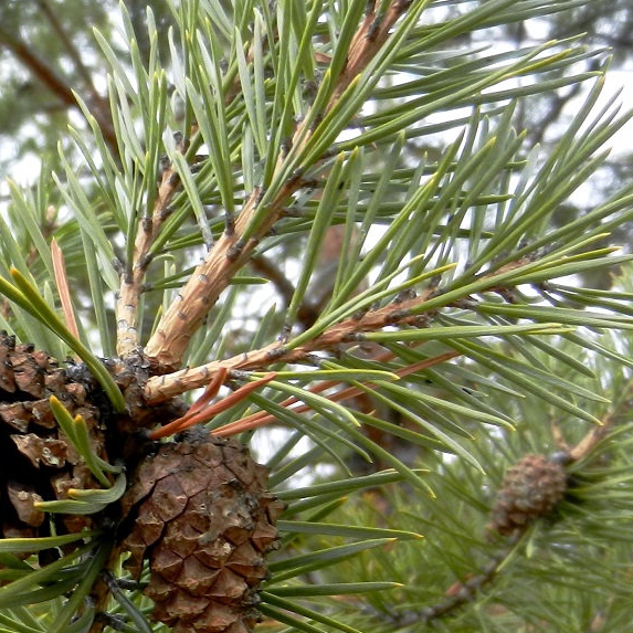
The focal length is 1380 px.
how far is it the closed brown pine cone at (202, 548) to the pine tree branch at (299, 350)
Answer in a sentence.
The distance separating the closed brown pine cone at (202, 548) and the pine tree branch at (299, 350) is roughly 1.4 inches.

